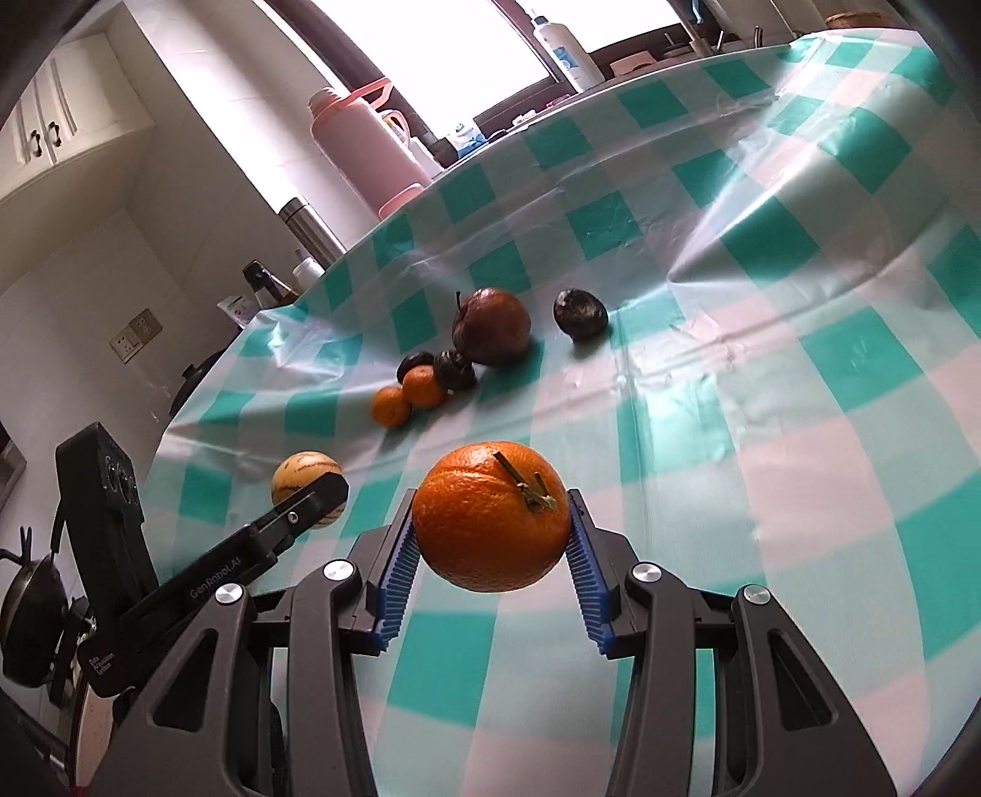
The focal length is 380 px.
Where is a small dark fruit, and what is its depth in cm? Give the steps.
Pixel: (420, 358)
Edges: (397, 374), (431, 353)
Span in pixels = √((431 − 397)² + (374 − 353)²) = 40 px
Real span ≈ 3.8 cm
Depth = focal length × real span / span in pixels = 380 × 3.8 / 40 = 36.1 cm
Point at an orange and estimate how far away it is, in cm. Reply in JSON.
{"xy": [478, 532], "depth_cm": 8.8}
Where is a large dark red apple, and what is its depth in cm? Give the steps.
Pixel: (492, 325)
Edges: (491, 287), (491, 365)
Span in pixels = 365 − 287 = 78 px
Real span ≈ 6.3 cm
Depth = focal length × real span / span in pixels = 380 × 6.3 / 78 = 30.7 cm
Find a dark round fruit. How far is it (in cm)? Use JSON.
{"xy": [580, 314], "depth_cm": 26.5}
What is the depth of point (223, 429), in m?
0.33
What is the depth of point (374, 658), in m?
0.17
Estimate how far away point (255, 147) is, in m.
0.65
